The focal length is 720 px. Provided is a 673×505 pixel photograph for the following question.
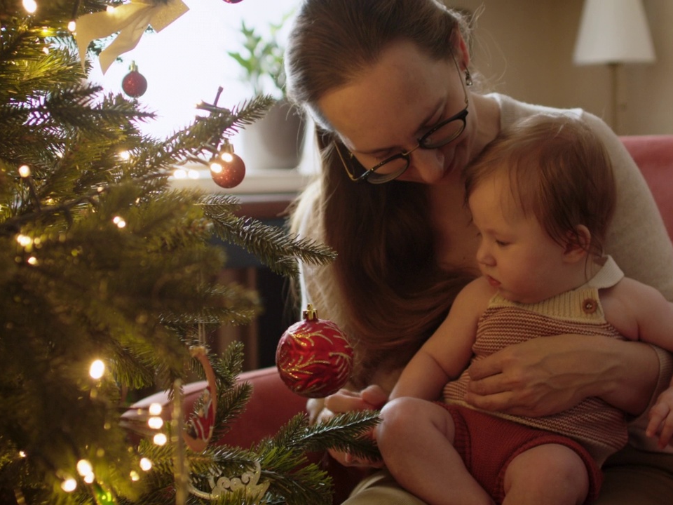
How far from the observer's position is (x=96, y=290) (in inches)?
18.7

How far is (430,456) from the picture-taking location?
0.92 m

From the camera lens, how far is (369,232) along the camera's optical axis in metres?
1.28

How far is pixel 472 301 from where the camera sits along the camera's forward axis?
1.07 meters

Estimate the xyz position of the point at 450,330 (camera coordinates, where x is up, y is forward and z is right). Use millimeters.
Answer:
(-116, 1073, 170)

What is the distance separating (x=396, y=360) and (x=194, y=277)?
755mm

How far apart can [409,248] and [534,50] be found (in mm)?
2015

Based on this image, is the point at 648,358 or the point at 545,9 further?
the point at 545,9

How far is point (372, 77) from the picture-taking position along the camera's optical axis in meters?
0.99

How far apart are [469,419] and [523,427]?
2.9 inches

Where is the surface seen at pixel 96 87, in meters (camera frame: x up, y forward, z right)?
(0.14, 0.60, -0.20)

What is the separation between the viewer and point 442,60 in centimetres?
105

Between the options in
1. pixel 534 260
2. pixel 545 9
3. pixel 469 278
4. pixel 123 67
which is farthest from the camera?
pixel 545 9

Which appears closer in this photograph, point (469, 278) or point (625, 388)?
point (625, 388)

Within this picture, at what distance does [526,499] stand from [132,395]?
1.46 m

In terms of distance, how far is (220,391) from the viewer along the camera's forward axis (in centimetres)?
81

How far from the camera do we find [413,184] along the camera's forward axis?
1.32 m

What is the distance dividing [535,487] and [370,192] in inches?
23.7

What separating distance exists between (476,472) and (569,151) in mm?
444

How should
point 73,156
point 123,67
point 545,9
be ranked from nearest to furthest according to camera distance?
point 73,156
point 123,67
point 545,9

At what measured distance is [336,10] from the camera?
1.04 metres

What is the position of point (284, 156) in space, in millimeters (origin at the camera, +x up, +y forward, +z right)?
(306, 2292, -167)

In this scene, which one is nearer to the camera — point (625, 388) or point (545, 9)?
point (625, 388)
